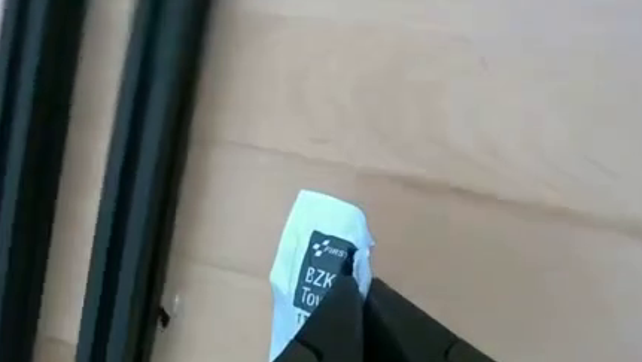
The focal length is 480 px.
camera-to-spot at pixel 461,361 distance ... 6.5 cm
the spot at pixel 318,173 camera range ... 16.7 cm
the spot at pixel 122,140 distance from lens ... 16.7 cm
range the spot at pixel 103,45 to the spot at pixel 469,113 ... 13.9 cm
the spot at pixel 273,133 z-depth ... 17.1 cm
